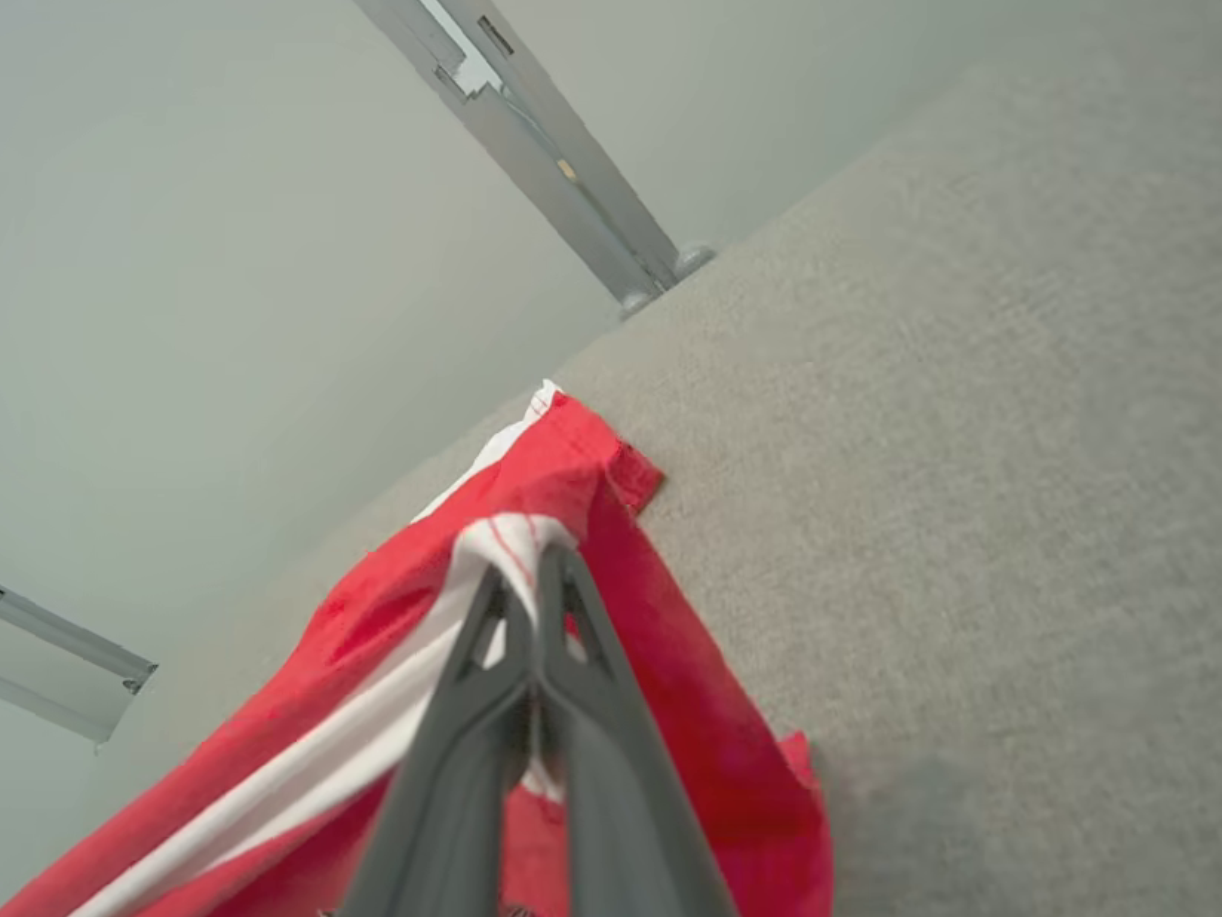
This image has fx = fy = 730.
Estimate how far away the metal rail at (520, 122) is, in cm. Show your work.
True size ≈ 7.5 cm
Endpoints: (487, 152), (557, 90)
Size in pixels = sqrt((557 - 487)^2 + (152 - 90)^2) = 94 px
Depth = focal length * true size / size in pixels = 730 * 7.5 / 94 = 58.2 cm
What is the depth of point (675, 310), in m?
0.369
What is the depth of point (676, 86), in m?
0.588
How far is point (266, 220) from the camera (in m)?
0.665
